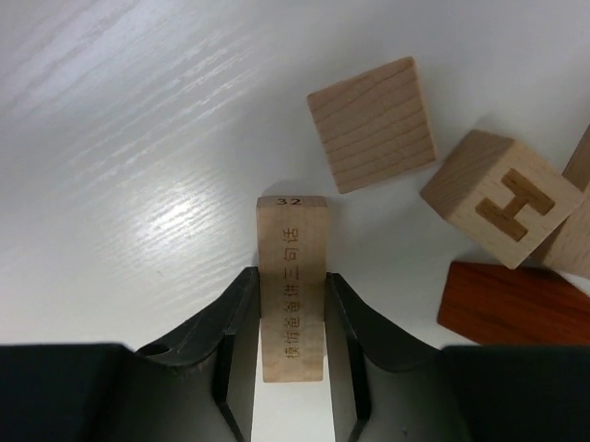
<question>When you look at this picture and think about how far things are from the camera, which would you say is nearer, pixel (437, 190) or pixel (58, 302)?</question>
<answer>Pixel (437, 190).</answer>
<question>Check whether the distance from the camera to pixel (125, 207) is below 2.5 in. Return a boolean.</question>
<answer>False</answer>
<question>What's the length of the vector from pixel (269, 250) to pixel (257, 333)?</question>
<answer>~1.1 in.</answer>
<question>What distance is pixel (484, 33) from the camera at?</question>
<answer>~4.7 in.</answer>
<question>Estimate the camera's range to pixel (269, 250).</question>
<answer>~5.2 in.</answer>
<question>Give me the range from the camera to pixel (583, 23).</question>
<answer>~4.6 in.</answer>
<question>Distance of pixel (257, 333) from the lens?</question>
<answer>~4.8 in.</answer>
